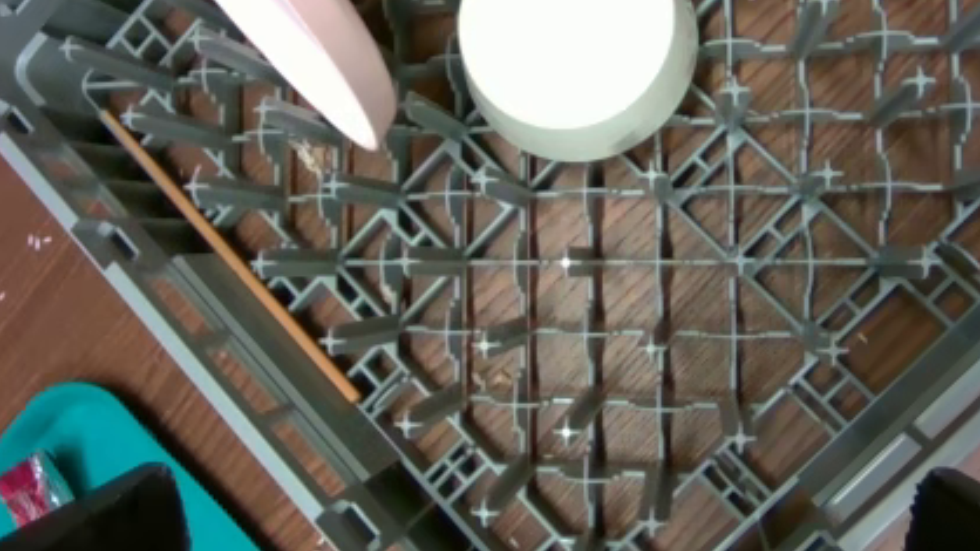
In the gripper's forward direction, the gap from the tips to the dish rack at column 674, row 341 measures 28 centimetres.
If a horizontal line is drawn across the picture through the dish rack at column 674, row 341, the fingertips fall below it.
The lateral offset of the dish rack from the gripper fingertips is 7 centimetres right.
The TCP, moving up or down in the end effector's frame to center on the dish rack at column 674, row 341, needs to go 16 centimetres down.
